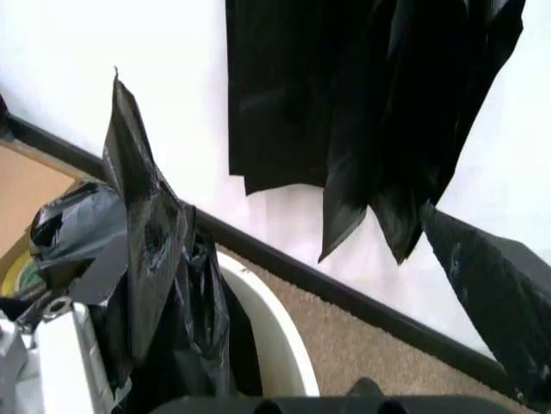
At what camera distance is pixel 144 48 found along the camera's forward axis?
1.431 ft

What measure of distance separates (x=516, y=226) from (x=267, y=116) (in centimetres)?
33.1

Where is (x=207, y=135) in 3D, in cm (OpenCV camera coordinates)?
(-10.9, -9.5, 47.8)

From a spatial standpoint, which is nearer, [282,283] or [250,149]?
[250,149]

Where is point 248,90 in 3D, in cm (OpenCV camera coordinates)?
(-2.7, -10.4, 32.8)

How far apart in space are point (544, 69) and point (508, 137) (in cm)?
5.7

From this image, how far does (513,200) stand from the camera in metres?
0.333

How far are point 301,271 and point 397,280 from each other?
0.574 feet

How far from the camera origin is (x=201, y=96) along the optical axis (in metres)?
0.441

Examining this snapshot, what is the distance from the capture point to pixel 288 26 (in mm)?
281

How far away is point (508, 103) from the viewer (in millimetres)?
288

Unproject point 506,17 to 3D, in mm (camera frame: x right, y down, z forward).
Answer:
(165, -101, 192)

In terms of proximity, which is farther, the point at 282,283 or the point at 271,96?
the point at 282,283

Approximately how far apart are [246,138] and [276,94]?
0.061m

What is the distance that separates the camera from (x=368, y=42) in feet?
0.766

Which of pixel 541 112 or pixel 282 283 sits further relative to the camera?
pixel 282 283

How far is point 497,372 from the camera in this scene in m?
0.484

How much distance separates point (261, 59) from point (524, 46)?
0.839 ft

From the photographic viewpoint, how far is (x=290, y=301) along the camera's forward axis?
564 mm

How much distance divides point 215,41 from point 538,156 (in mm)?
402

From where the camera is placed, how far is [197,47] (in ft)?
1.313
